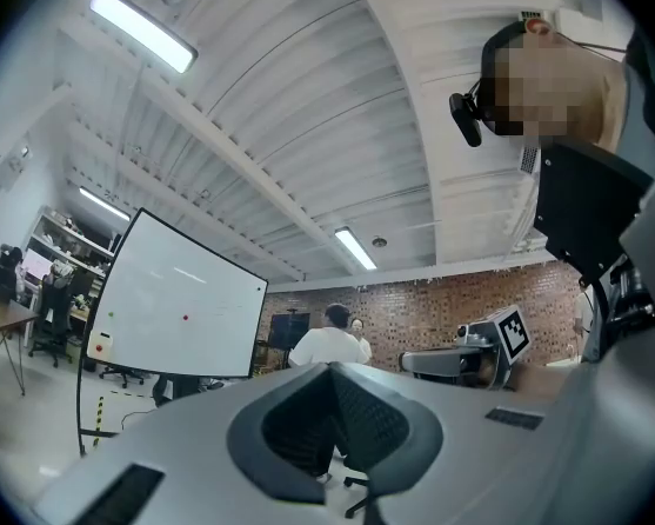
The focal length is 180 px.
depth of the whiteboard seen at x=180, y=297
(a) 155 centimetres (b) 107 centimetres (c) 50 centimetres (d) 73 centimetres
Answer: (b)
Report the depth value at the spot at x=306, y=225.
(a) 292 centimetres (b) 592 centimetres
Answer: (a)
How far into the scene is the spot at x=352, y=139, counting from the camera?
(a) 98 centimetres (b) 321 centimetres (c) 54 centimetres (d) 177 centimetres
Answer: (d)
